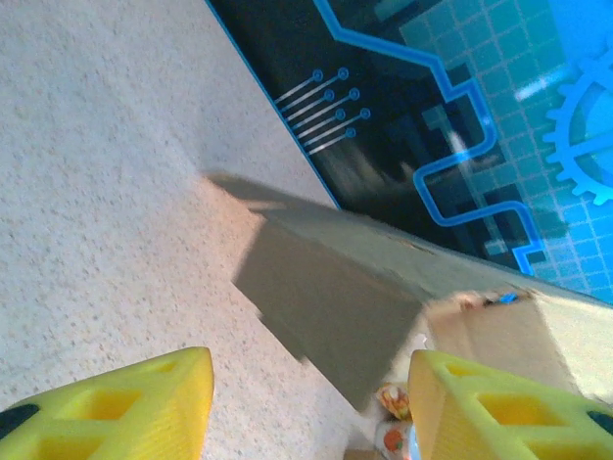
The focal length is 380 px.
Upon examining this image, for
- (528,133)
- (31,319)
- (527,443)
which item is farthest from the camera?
(528,133)

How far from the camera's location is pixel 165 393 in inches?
2.68

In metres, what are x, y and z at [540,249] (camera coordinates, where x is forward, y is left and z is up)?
(0.676, -0.417, -0.034)

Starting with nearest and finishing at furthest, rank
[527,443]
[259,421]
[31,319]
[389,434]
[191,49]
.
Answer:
[527,443] → [31,319] → [259,421] → [191,49] → [389,434]

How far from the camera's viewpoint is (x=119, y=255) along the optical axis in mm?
370

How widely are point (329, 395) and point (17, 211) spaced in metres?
0.452

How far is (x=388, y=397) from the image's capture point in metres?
0.648

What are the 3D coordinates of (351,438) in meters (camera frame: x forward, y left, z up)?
(0.571, -0.067, -0.316)

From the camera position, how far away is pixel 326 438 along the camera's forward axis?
52.9 centimetres

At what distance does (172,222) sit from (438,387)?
0.398 meters

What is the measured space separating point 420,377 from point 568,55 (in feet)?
1.928

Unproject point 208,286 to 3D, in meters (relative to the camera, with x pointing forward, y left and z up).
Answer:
(0.442, 0.114, -0.065)

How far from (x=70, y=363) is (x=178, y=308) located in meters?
0.114

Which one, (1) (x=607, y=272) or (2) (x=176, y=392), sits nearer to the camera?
(2) (x=176, y=392)

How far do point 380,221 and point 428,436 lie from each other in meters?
0.685

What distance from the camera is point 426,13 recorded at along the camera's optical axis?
0.523 m

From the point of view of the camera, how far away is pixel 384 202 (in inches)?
28.48

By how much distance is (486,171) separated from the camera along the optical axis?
0.627 m

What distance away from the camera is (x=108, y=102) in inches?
15.93

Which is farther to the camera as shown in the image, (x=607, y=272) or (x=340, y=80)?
(x=607, y=272)

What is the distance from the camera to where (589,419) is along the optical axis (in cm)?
6.0

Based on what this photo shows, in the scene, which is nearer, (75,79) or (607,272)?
(75,79)

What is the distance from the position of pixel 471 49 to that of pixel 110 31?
468 mm
